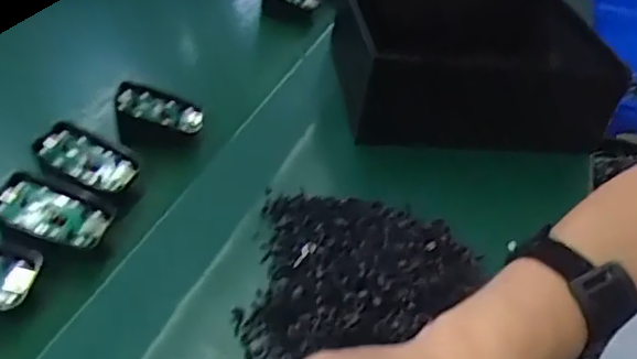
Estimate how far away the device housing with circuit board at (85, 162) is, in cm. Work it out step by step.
Edge pixels: (38, 137), (131, 184)
True size ≈ 7.4 cm
Apparent size = √((131 − 38)² + (184 − 137)²) = 104 px
Focal length ≈ 610 px
Depth = focal length × true size / apparent size = 610 × 7.4 / 104 = 43.4 cm
